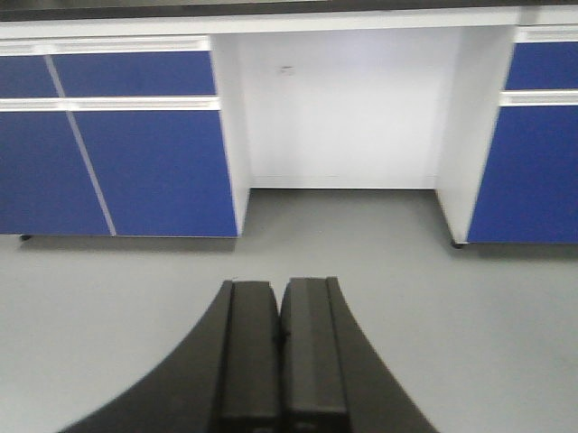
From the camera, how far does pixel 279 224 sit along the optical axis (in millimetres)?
1520

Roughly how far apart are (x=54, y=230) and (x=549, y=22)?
1405 mm

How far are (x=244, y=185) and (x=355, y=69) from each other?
495 millimetres

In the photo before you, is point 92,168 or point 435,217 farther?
point 435,217

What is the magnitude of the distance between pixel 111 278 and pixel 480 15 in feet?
3.896

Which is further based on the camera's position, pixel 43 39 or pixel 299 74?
pixel 299 74

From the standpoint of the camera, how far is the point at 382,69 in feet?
4.442

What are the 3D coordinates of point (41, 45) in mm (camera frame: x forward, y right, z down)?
(1030, -542, -351)

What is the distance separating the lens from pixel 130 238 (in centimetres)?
149.9

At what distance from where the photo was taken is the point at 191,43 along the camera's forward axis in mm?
1005

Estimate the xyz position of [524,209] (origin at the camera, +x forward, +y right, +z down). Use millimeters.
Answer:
(1209, 662, 32)

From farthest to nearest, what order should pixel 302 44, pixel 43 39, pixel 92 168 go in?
pixel 302 44
pixel 92 168
pixel 43 39

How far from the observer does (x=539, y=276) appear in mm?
1252

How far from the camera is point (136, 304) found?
1260 mm

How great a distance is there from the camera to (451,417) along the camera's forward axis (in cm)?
94.2

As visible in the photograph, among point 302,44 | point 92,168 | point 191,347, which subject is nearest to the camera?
point 191,347

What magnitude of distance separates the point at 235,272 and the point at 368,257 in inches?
16.05

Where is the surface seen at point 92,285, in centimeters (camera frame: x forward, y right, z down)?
(133.4, -55.3, 26.1)

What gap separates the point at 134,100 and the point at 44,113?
241 millimetres

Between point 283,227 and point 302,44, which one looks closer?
point 302,44

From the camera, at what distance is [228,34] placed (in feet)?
3.908

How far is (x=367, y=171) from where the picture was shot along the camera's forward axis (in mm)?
1579

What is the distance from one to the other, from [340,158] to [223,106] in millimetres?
558
